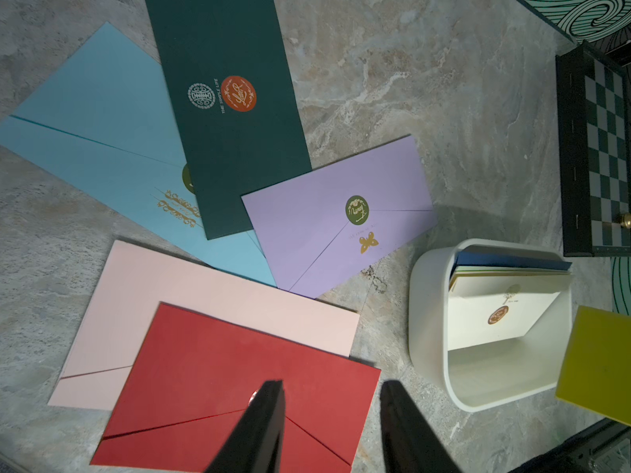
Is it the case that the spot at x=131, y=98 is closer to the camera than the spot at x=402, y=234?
Yes
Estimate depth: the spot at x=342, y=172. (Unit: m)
0.282 metres
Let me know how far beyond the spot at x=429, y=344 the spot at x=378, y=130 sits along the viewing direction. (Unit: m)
0.045 metres
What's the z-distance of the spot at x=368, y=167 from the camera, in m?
0.295 metres
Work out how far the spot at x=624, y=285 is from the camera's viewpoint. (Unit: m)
0.540 metres
